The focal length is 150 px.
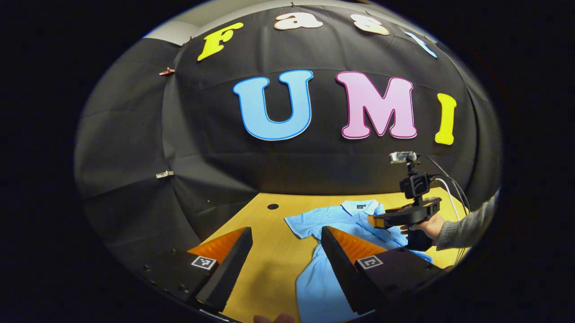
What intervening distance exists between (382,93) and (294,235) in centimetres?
67.5

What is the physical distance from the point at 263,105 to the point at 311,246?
0.583 m

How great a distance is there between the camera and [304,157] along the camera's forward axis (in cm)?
59.3

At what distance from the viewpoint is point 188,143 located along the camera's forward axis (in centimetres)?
61.4

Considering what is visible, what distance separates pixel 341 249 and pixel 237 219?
0.516m

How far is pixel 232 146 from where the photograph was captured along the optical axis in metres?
0.617

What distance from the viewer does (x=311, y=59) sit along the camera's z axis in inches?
16.51

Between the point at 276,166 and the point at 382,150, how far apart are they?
469 mm

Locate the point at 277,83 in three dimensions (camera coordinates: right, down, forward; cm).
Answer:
(-3.2, -35.9, 47.7)

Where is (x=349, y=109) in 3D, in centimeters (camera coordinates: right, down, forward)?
(23.4, -23.4, 46.0)

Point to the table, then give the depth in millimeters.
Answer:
[269,269], 274 millimeters

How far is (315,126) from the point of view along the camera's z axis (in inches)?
20.49

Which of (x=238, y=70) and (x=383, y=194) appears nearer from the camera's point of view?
(x=238, y=70)

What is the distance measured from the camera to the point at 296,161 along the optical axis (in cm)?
60.8

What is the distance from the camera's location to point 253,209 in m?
0.597

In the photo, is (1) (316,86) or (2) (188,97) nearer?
(1) (316,86)

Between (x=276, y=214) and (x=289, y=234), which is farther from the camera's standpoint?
(x=276, y=214)

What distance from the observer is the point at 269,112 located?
1.713ft
